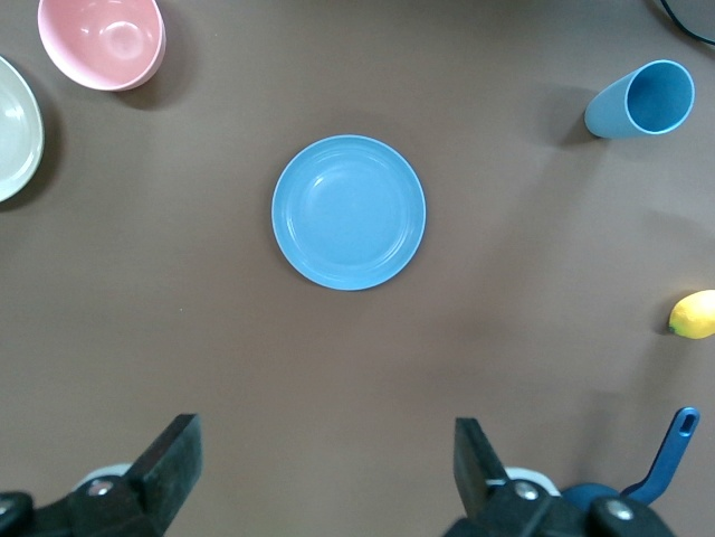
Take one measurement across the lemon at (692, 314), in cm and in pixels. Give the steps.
True size ≈ 6.0 cm
Edges: (692, 294), (692, 338)
Size in the image = 338 - 294 = 44 px
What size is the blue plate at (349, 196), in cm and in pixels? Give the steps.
True size ≈ 20.1 cm
Edges: (348, 135), (348, 290)
Size in the image = 290 - 135 = 155 px
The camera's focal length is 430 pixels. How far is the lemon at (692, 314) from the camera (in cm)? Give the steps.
Depth = focal length * true size / size in the image = 430 * 6.0 / 44 = 58.6 cm
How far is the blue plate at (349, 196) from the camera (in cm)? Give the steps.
Depth = focal length * true size / size in the image = 430 * 20.1 / 155 = 55.8 cm
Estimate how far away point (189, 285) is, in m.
0.590
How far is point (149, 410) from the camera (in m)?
0.615
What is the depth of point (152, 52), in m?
0.526
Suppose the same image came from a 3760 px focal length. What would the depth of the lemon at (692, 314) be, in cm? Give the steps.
Depth = focal length * true size / size in the image = 3760 * 6.0 / 44 = 512.7 cm
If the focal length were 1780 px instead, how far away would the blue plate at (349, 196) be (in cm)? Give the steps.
Depth = focal length * true size / size in the image = 1780 * 20.1 / 155 = 230.8 cm
